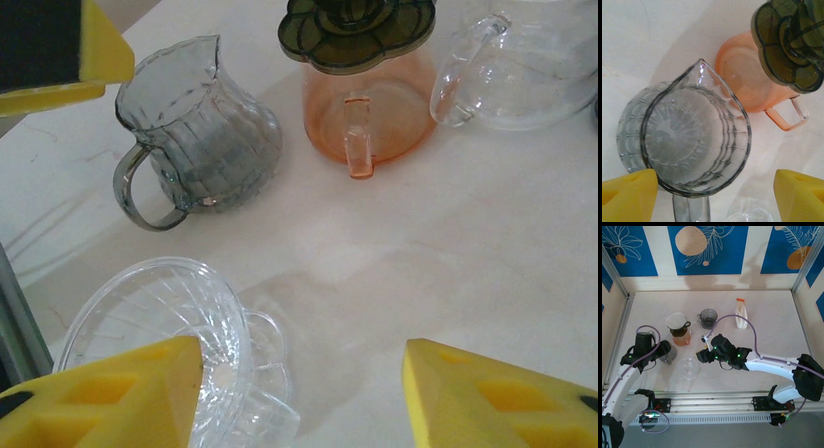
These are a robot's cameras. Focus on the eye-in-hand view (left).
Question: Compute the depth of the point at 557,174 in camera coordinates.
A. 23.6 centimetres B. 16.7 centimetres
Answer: A.

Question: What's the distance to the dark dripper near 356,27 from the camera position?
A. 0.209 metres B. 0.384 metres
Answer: A.

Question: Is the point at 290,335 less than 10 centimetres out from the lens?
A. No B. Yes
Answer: A.

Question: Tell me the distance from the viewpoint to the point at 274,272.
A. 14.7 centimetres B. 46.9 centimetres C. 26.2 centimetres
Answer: C.

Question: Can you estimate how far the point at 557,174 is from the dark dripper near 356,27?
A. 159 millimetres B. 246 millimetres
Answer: A.

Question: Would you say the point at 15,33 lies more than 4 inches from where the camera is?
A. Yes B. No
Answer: A.

